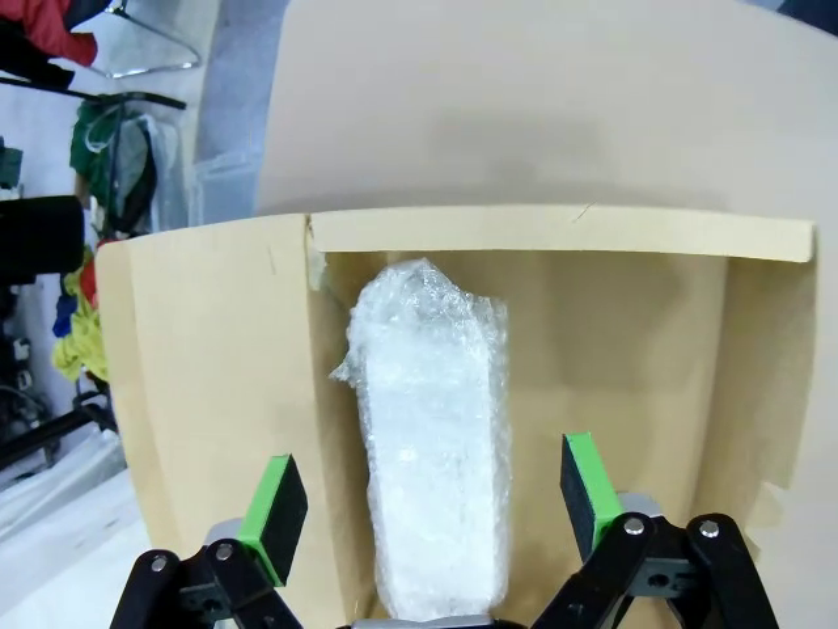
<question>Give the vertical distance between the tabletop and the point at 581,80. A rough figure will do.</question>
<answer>0 mm</answer>
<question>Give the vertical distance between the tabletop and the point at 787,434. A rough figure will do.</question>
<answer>78 mm</answer>
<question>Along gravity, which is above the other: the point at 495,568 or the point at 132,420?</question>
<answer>The point at 495,568</answer>
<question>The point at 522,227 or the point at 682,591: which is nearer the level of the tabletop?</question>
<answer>The point at 522,227</answer>
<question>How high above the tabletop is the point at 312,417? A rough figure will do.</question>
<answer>86 mm</answer>
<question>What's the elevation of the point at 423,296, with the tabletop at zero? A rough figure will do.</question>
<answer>82 mm</answer>
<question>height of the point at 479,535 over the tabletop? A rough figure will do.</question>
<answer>76 mm</answer>
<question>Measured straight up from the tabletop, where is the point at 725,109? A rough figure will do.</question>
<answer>0 mm</answer>
